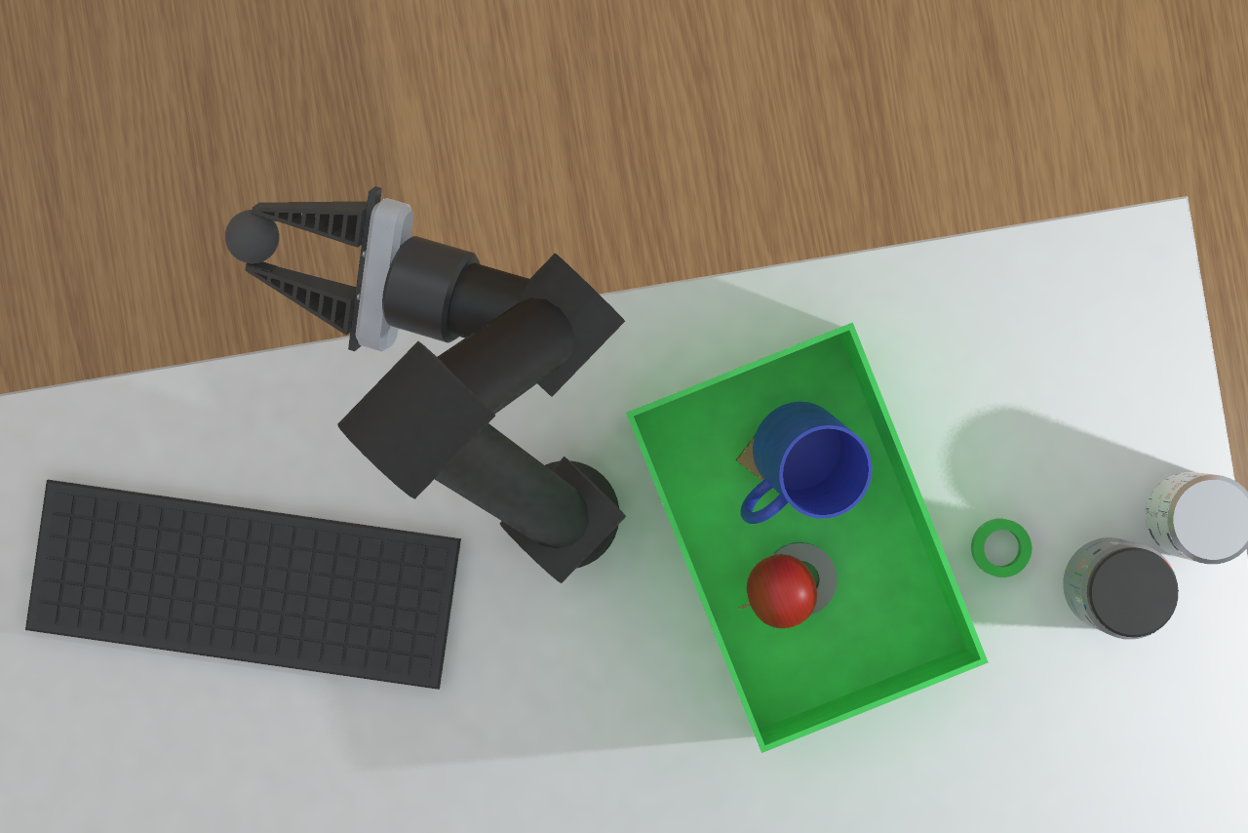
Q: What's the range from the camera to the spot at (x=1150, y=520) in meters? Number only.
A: 2.48
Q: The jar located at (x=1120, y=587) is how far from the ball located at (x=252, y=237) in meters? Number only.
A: 0.77
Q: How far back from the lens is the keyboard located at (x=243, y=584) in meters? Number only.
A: 2.49
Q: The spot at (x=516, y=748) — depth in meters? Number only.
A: 2.51
